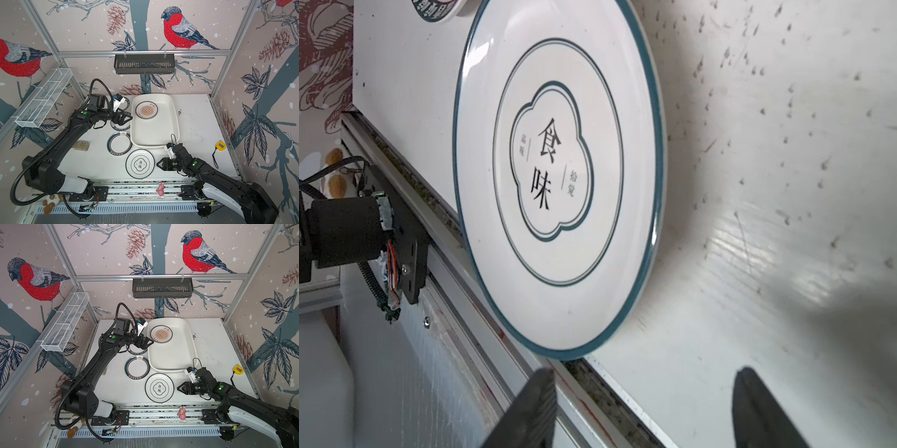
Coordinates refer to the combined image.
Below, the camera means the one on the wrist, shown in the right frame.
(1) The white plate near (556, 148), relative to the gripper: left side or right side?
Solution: left
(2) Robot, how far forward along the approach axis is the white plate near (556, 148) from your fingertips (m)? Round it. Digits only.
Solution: 0.11
